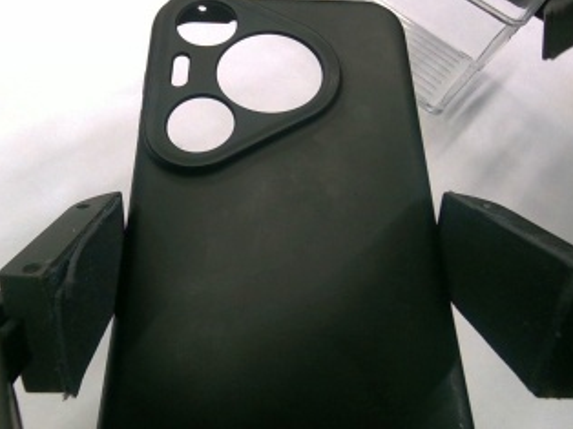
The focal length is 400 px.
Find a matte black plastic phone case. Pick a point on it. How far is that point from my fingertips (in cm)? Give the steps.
Where the fingertips would meet: at (274, 217), depth ≈ 11.2 cm
Matte black plastic phone case: at (283, 331), depth ≈ 7.9 cm
Forward = object depth - fingertip depth = 7.9 - 11.2 = -3.3 cm
Right of the fingertips ≈ -0.1 cm
Down from the fingertips ≈ 2.2 cm
Distance = √(forward² + right² + down²) = √((-3.3)² + (-0.1)² + 2.2²) = 4.0 cm
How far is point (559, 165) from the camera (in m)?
0.282
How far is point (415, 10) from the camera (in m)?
0.349
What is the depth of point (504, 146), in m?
0.279
